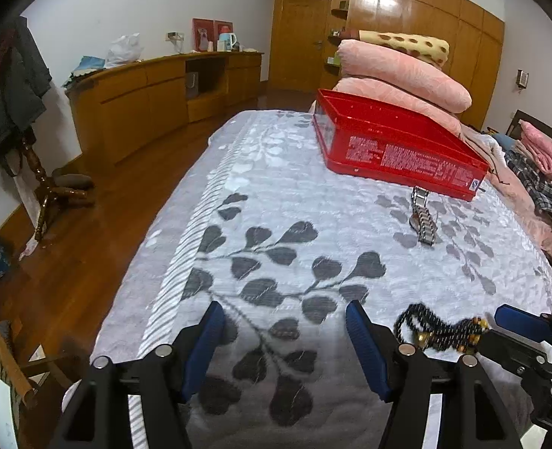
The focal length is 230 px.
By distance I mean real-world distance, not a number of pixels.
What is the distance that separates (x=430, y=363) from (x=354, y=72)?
1.140 metres

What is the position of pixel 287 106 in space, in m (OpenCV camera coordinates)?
(0.122, -1.353, 2.415)

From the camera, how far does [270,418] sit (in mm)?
80

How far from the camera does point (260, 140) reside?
314 millimetres

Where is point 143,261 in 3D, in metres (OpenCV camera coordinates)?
(-0.097, 0.025, 0.148)

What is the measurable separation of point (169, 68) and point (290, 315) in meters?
1.804

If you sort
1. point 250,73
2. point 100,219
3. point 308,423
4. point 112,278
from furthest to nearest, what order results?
point 250,73, point 100,219, point 112,278, point 308,423

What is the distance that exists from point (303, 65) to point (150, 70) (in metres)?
2.910

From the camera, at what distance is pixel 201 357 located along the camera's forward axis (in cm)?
7.6

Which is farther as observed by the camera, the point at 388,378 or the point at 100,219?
the point at 100,219

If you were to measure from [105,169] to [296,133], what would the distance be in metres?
1.495

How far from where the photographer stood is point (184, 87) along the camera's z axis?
1.476 meters

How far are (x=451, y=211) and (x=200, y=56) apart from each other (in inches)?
79.16

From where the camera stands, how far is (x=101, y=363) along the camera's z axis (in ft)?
0.176

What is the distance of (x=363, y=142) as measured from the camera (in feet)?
0.761

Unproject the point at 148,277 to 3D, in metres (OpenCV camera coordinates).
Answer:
(-0.087, 0.034, 0.137)

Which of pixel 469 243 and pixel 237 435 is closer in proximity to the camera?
pixel 237 435

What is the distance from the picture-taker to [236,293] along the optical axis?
0.134 m

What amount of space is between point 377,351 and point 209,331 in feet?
0.229

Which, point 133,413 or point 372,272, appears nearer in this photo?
point 133,413

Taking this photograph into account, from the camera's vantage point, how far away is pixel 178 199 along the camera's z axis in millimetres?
206

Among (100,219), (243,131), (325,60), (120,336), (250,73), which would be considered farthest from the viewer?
(325,60)

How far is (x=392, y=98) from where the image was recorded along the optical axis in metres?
0.818
